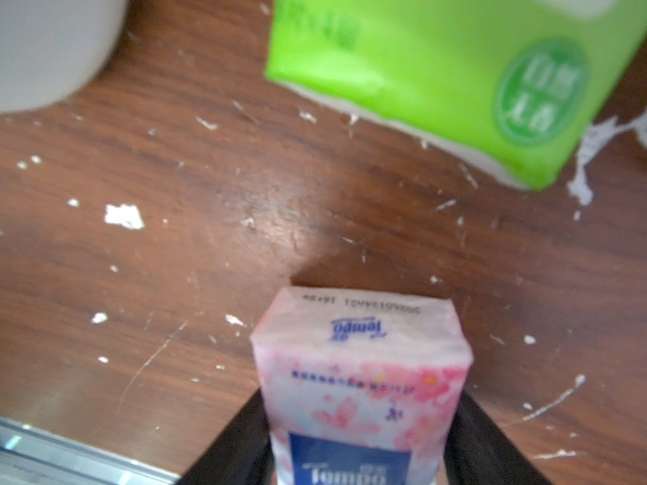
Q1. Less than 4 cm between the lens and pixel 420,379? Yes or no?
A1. No

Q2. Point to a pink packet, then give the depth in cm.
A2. 360,366, 6.3 cm

